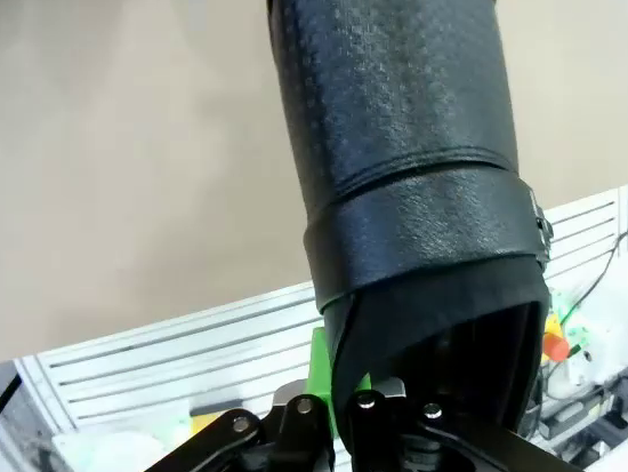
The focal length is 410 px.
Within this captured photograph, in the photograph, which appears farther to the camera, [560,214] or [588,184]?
[560,214]

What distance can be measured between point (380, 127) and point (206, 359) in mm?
490

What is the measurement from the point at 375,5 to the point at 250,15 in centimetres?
24.6

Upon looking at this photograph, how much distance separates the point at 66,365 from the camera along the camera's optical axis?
484 mm

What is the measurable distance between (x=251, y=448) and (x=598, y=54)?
1.702ft

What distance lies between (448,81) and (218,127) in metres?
0.255

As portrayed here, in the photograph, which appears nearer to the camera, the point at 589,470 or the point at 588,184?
the point at 588,184

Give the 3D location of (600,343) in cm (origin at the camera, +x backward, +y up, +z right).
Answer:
(-55.8, -17.9, 47.3)

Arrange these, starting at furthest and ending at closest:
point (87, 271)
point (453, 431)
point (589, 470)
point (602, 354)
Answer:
point (589, 470)
point (602, 354)
point (87, 271)
point (453, 431)

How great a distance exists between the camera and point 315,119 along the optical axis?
10.5 centimetres

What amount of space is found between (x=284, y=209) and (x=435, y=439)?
0.906 ft

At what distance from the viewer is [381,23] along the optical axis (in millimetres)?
97

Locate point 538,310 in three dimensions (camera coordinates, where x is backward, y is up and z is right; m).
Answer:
(-0.098, -0.020, 0.060)

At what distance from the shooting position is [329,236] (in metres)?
0.105

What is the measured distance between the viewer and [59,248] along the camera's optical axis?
1.044ft

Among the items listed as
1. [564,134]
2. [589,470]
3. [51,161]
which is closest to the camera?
[51,161]

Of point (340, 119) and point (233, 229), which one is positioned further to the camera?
point (233, 229)

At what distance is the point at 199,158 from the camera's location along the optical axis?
12.83 inches

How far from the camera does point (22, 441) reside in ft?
4.082

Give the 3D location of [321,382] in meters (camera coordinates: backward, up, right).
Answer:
(-0.116, -0.043, 0.002)

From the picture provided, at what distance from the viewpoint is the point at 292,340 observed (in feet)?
1.762

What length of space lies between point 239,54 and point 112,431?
1.718 feet

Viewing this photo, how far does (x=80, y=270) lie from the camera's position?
327mm
